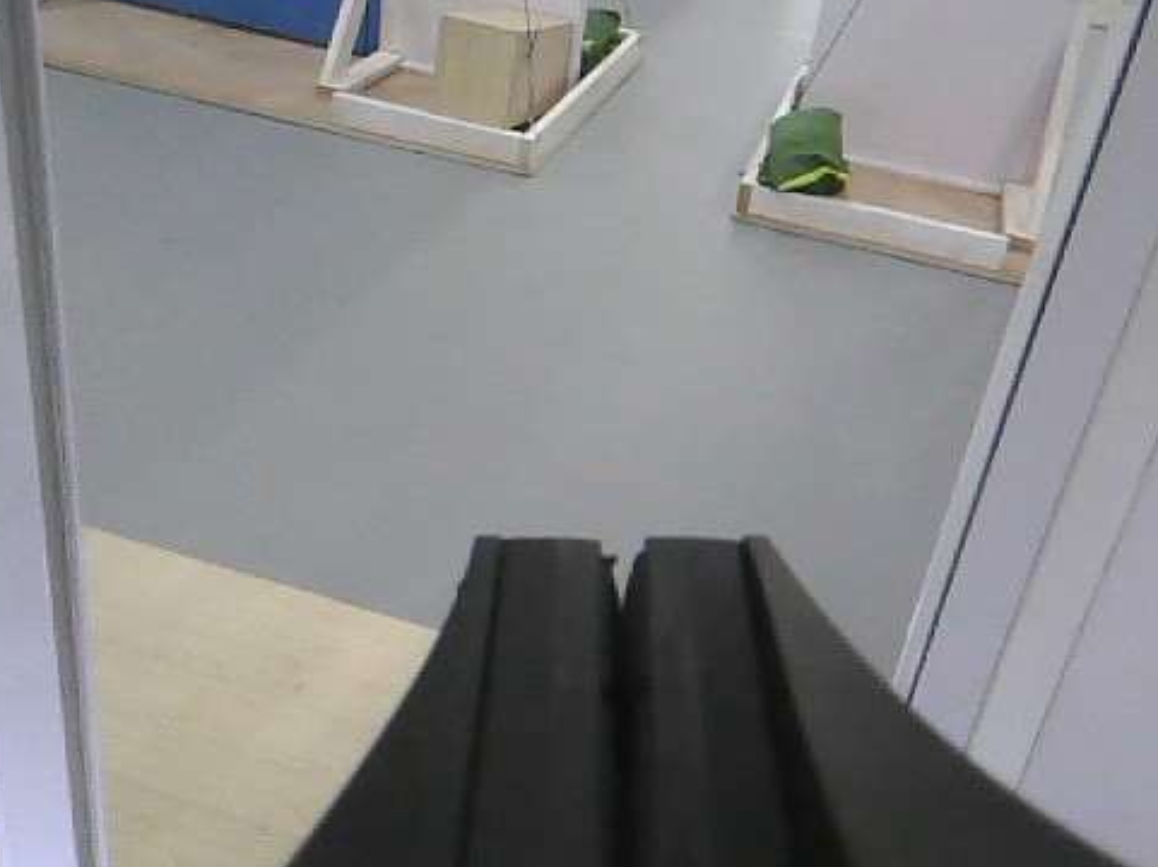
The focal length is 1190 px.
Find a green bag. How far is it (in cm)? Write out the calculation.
Pixel: (805, 164)
Edge pixels: (769, 151), (841, 151)
Apparent size = 841 − 769 = 72 px
Physical size ≈ 17.3 cm
Depth = focal length × physical size / apparent size = 1190 × 17.3 / 72 = 285.9 cm
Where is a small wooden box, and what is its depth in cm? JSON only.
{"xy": [494, 75], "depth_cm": 297.1}
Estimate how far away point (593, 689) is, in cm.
9.7
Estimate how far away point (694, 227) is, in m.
2.78
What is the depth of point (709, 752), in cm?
8.9
